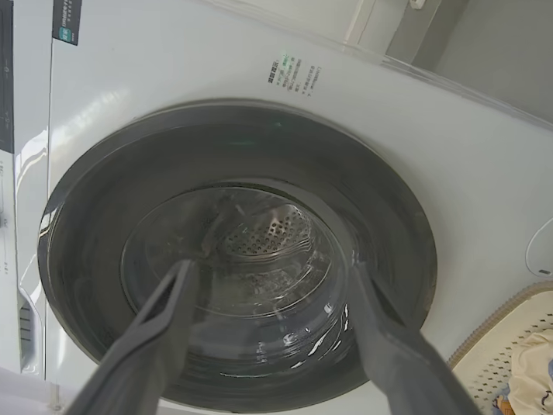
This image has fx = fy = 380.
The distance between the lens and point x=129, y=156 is thirty-seven centimetres.
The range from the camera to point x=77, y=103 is thirty-nine centimetres.
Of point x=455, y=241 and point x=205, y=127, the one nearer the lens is point x=205, y=127.
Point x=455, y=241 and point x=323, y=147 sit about twenty-three centimetres from each other.
